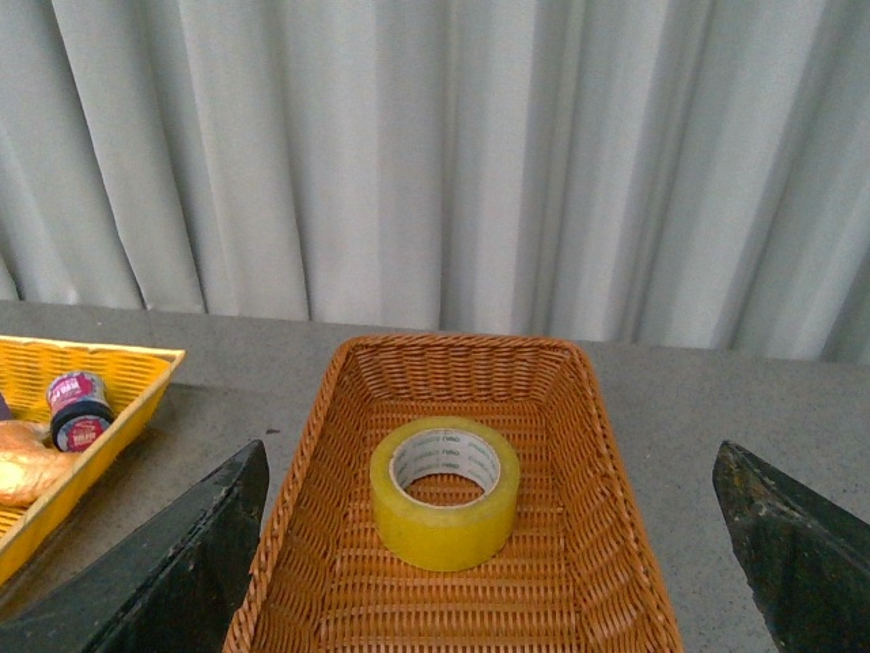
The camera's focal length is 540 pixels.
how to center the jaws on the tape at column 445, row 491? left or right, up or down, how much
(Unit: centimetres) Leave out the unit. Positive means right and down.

0, 27

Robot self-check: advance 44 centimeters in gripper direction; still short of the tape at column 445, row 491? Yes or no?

No

